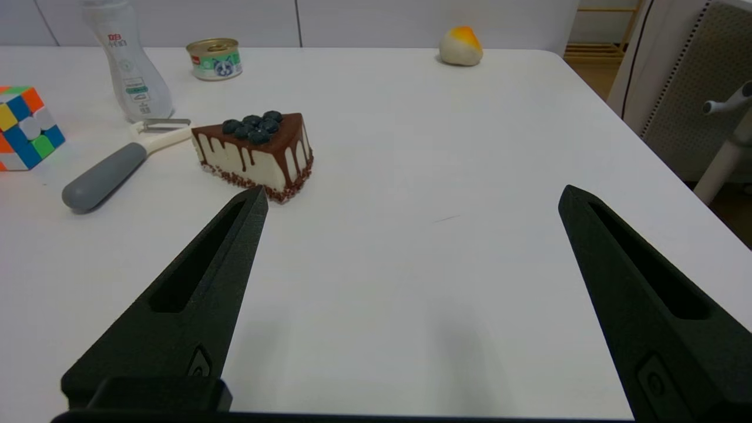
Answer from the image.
1. is the small tin over 3.7 inches wide
No.
2. Need depth of the peeler from the camera.
13.2 inches.
3. Which one is more in the foreground, the cake slice or the small tin?
The cake slice.
